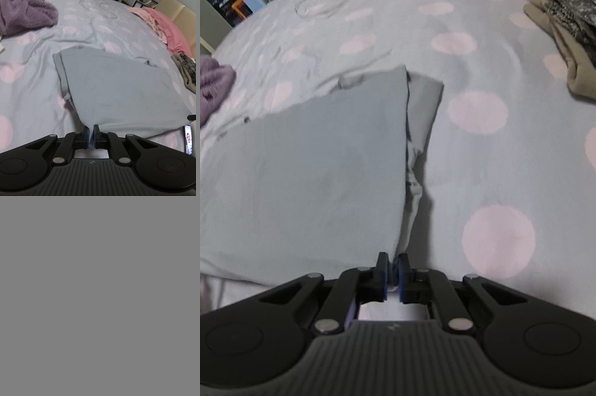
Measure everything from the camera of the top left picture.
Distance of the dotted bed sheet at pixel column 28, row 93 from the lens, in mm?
213 mm
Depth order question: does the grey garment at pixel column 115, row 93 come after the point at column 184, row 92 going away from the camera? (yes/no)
No
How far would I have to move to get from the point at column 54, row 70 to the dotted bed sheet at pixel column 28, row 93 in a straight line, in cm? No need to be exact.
9 cm
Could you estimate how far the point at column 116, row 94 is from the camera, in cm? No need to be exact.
26 cm
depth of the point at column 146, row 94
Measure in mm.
302 mm
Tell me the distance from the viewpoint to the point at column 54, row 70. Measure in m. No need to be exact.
0.26 m
